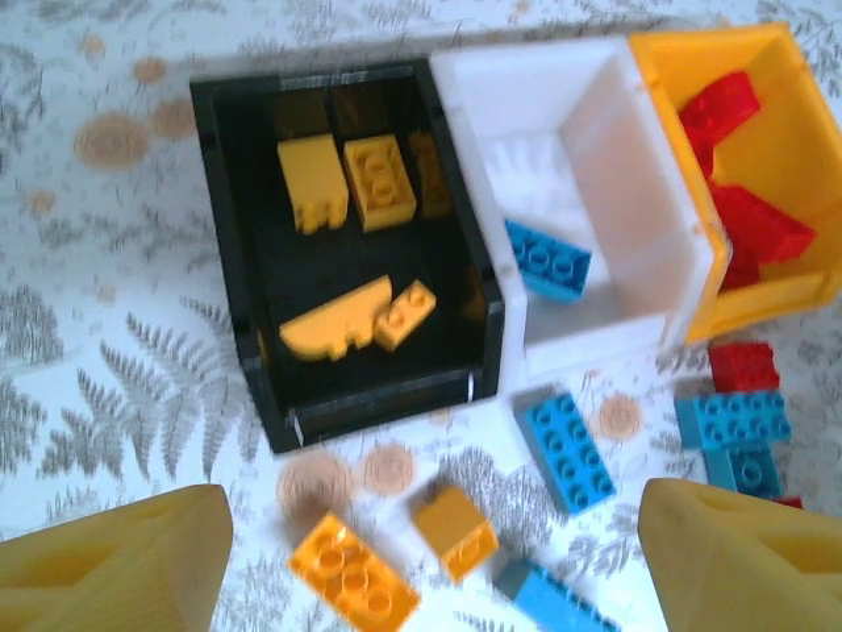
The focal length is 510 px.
Q: Would the white bin near (619, 184) be on the right or left hand side of a person looking over the camera's shoulder?
A: right
Q: Would the orange bin near (796, 138) be in the half of this photo touching the neighbouring image if the neighbour went on the right?
A: yes
